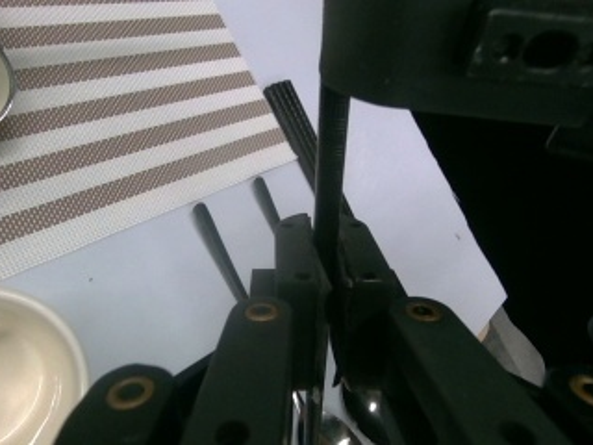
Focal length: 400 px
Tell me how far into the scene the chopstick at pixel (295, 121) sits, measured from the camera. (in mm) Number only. 289
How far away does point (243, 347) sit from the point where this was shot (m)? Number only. 0.06
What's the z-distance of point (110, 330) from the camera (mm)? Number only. 185
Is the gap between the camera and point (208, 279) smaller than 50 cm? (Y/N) Y
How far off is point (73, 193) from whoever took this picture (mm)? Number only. 191
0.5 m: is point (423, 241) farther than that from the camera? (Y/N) N
